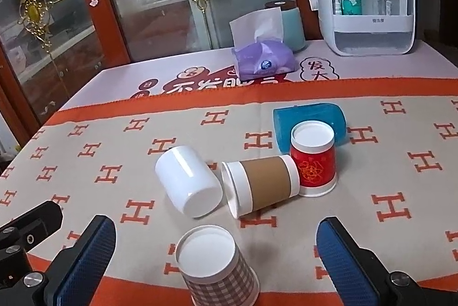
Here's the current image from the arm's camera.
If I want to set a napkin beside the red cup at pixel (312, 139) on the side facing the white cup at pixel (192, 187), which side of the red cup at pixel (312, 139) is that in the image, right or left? left
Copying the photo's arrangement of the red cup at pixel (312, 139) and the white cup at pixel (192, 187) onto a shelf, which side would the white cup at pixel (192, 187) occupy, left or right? left
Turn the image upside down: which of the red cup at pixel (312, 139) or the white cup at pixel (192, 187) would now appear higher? the white cup
